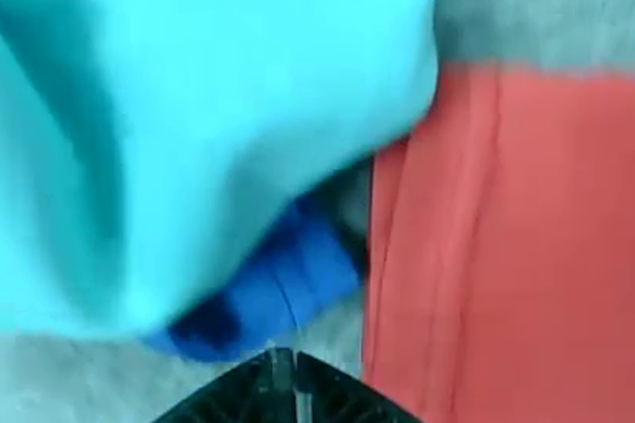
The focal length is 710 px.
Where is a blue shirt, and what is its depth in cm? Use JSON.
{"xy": [263, 300], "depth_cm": 14.5}
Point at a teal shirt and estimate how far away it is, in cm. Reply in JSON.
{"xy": [77, 94], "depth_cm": 10.3}
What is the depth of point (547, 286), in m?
0.155
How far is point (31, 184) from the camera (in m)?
0.098
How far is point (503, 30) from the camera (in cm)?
15.5
